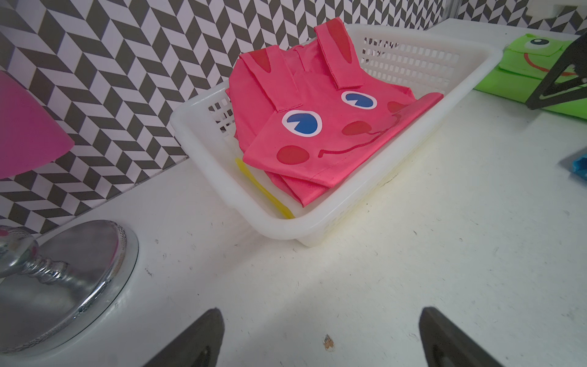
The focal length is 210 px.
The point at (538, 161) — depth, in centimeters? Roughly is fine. About 26 centimeters
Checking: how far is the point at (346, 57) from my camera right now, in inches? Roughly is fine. About 13 inches
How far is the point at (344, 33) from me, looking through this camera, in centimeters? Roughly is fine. About 33 centimeters
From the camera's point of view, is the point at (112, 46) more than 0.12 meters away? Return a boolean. True
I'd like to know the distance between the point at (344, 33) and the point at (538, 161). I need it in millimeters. About 314 millimeters
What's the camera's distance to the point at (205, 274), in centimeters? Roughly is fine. About 24 centimeters
